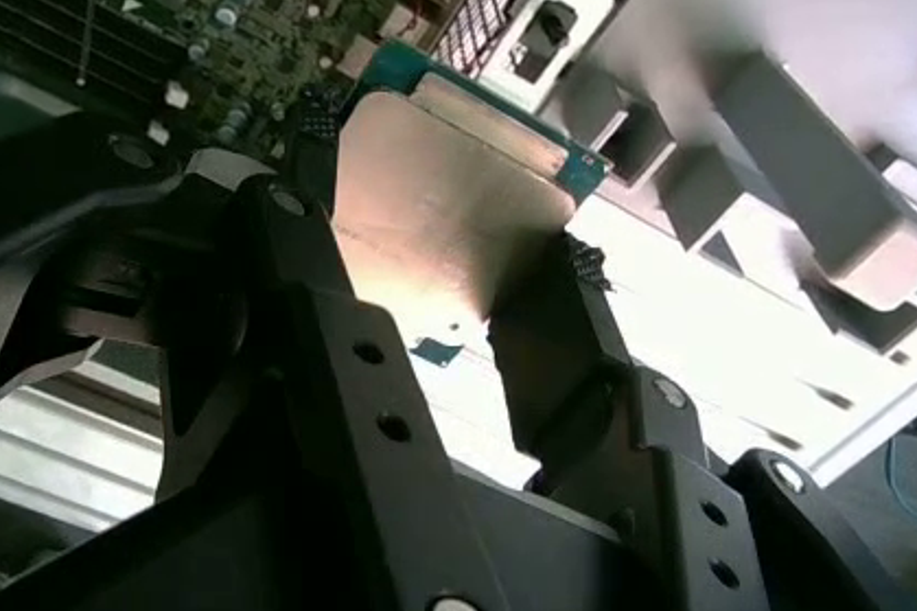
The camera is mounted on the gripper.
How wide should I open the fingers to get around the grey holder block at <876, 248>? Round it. ~3 centimeters
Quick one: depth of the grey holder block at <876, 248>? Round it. ~26 centimeters
